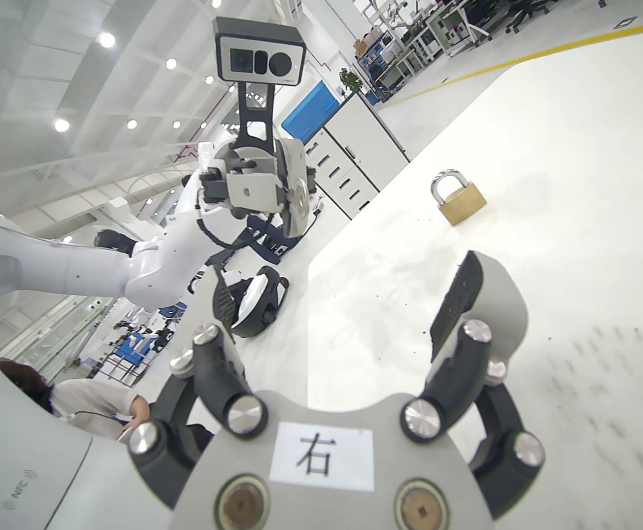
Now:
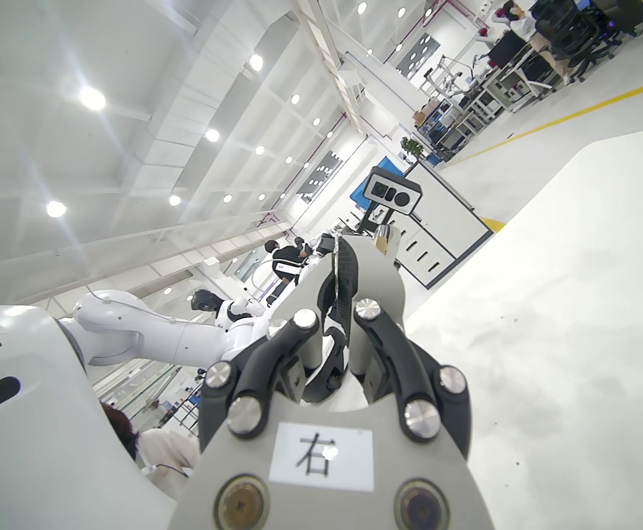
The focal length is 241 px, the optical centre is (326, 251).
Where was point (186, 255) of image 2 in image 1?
[85, 195]
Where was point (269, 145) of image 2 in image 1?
[183, 58]
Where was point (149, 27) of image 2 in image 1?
out of view
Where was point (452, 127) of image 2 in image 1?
[392, 64]
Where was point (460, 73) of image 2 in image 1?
[405, 3]
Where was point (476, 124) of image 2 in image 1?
[415, 65]
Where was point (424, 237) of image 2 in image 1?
[357, 175]
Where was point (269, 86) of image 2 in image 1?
out of view
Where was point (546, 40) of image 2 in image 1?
out of view
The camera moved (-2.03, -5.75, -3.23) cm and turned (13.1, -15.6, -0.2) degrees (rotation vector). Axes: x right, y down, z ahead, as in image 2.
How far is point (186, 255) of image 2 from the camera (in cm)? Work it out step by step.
Match in image 1: (85, 195)
Lens distortion: too large to triangulate
Depth ≈ 533.9 cm
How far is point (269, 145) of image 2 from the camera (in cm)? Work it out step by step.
Match in image 1: (183, 58)
Lens distortion: too large to triangulate
Depth ≈ 518.0 cm
